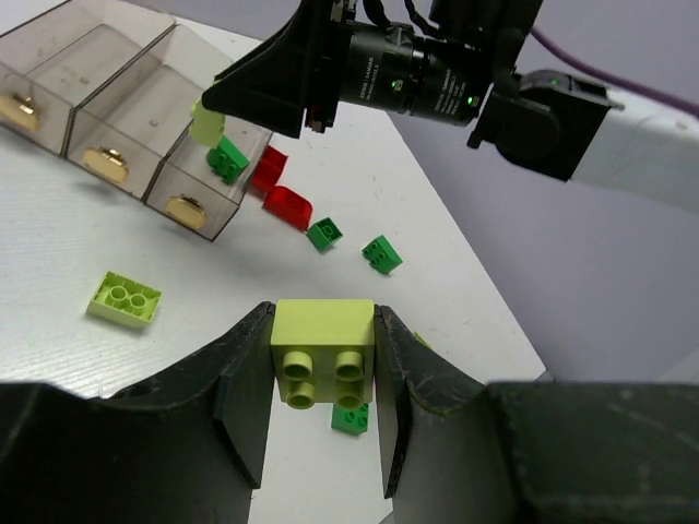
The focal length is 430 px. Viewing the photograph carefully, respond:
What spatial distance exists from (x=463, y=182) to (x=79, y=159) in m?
0.666

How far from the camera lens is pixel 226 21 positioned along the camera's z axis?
26.14 inches

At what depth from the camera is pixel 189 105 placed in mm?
536

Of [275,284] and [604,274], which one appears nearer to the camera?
[275,284]

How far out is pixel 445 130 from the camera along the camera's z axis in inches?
33.79

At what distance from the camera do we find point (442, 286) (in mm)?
672

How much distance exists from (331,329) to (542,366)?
0.712m

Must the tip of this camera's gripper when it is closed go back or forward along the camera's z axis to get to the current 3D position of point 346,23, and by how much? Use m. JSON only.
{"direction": "forward", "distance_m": 0.129}

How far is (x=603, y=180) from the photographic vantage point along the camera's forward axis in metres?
0.304

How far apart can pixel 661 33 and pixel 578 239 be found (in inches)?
12.46

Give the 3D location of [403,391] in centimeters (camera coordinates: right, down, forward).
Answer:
(1.1, 2.2, 7.6)

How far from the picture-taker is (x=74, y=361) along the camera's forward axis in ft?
1.055

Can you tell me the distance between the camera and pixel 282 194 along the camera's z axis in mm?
524

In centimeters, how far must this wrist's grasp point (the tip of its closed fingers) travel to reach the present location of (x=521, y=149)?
22.5

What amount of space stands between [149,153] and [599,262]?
2.255 ft

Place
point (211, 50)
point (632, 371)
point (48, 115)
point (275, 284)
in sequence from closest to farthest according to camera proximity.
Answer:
point (48, 115)
point (275, 284)
point (211, 50)
point (632, 371)

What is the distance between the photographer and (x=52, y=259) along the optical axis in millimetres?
349

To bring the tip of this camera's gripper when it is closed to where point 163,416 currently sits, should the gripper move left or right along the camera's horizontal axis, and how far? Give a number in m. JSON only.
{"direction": "left", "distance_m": 0.017}

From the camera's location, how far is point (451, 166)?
0.858m

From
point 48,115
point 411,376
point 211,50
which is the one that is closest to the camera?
point 411,376

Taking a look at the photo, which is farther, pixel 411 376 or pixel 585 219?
pixel 585 219

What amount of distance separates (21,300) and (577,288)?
2.515ft

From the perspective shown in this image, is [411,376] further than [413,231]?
No

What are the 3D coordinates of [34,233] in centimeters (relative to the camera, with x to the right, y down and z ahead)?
(-25.4, -2.7, 35.0)

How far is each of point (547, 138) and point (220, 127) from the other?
0.245m

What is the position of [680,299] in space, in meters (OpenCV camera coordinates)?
(0.511, 0.050, 0.637)

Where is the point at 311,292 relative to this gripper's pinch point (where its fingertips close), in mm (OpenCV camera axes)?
(-29, 13, 352)
